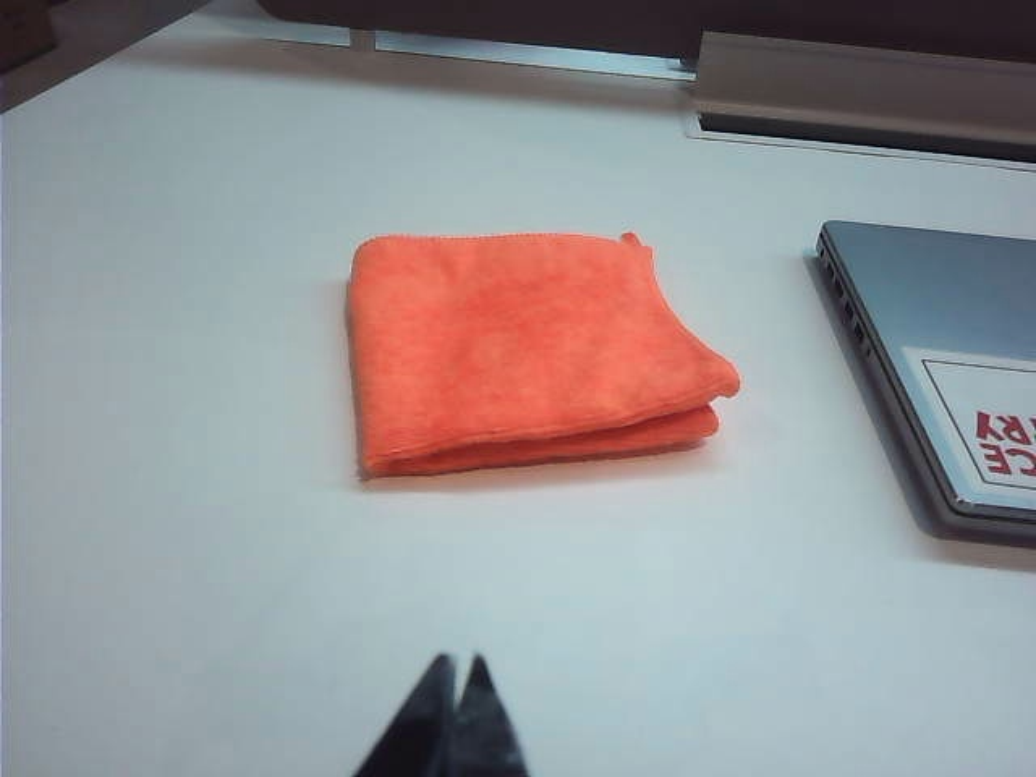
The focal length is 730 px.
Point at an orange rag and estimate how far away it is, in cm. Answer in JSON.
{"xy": [509, 348], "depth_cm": 31.6}
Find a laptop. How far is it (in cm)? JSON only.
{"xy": [936, 306], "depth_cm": 36.7}
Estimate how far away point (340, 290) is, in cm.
38.0
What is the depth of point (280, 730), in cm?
20.3
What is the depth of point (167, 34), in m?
0.70
